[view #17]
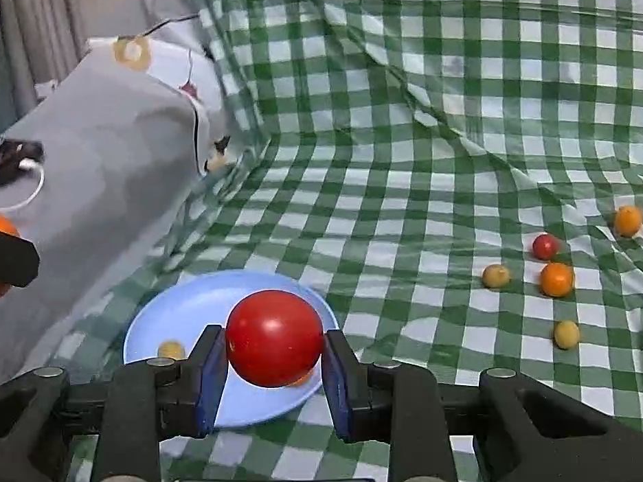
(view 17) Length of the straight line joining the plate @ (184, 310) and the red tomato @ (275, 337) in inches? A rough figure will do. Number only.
16
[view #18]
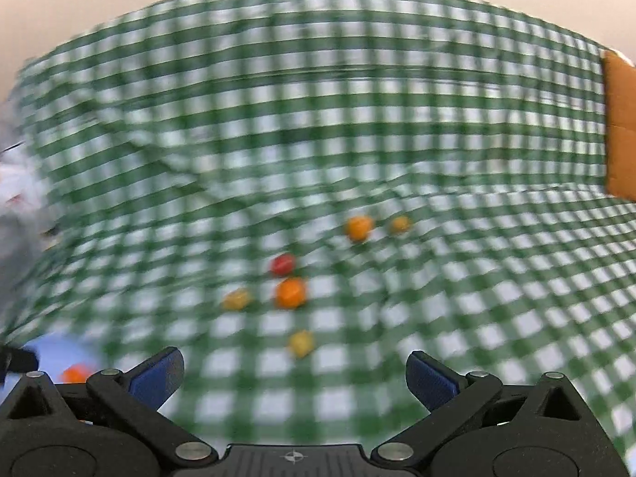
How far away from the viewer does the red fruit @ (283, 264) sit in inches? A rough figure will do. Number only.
18
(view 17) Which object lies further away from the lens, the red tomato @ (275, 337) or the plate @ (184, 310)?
plate
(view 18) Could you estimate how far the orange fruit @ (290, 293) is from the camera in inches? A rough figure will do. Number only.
16
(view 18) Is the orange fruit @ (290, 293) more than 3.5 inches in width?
No.
